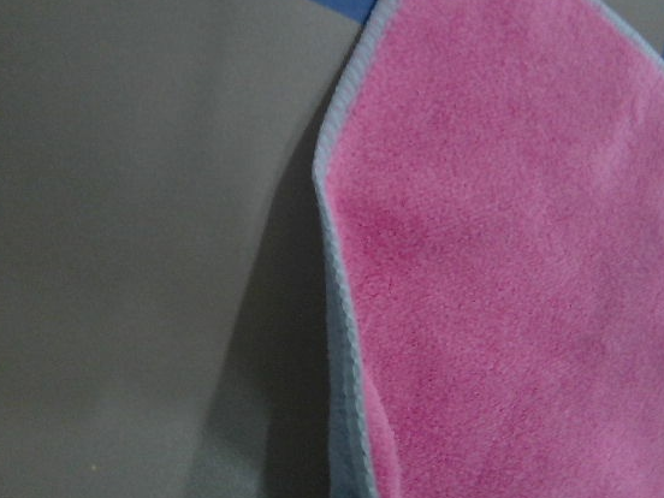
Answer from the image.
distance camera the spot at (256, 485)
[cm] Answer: 18.4 centimetres
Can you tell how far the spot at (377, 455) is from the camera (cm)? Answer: 17.8 centimetres
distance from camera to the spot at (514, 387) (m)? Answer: 0.210 metres
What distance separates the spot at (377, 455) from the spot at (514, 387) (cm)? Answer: 6.4 centimetres
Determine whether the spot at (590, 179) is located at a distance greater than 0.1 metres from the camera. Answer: yes
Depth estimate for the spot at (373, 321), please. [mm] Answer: 183 millimetres
